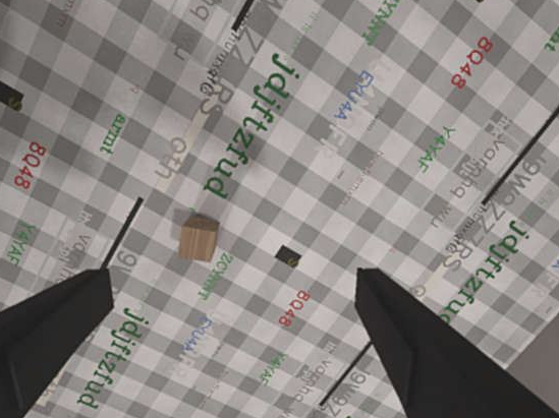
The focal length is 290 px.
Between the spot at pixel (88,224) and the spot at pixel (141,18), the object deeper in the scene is the spot at pixel (88,224).
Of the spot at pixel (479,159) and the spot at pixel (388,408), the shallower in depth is the spot at pixel (479,159).
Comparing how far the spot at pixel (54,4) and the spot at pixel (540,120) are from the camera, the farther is the spot at pixel (540,120).
